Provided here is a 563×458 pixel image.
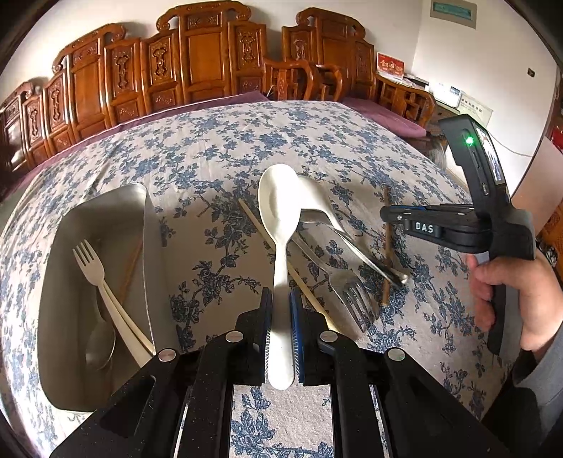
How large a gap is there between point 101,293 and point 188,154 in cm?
27.0

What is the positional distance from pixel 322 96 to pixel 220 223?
2.835 feet

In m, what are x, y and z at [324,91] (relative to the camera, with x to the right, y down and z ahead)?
(0.184, -0.599, 0.806)

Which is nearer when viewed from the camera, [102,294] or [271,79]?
[102,294]

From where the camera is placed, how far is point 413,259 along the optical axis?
0.215 meters

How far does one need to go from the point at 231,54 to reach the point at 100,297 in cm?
127.4

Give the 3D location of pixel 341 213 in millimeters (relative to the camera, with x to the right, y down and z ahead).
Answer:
(72, -19, 256)

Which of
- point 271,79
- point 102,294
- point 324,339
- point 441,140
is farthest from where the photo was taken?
point 441,140

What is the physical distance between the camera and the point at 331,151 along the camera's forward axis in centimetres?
36.9

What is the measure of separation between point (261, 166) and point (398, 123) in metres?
0.950

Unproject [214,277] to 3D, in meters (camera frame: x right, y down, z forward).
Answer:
(-0.060, 0.043, 0.187)

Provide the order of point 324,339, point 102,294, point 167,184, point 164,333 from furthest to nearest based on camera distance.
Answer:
point 167,184 > point 102,294 > point 164,333 > point 324,339

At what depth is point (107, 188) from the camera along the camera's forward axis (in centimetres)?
27.3

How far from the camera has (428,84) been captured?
4.017 ft

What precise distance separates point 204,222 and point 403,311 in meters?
0.225

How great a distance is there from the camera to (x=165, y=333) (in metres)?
0.118

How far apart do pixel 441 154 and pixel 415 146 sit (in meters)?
0.651

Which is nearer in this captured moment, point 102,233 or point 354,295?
point 354,295

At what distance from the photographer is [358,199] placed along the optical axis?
0.279 m

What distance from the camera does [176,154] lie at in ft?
1.112

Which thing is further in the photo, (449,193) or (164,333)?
(449,193)

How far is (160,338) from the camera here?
0.344ft

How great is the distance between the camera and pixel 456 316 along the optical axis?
16.5 cm
